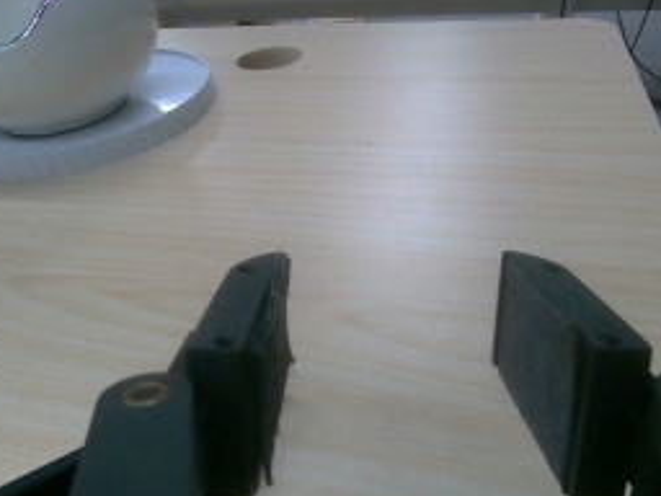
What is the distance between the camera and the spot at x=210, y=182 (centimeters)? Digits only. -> 28.1
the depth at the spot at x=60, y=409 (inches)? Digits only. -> 7.0
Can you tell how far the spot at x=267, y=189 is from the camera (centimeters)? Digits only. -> 26.9
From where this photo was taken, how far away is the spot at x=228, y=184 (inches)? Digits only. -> 10.9
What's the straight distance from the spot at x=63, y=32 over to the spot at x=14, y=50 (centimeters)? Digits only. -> 2.3
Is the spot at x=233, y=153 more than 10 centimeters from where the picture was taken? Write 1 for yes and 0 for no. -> 1
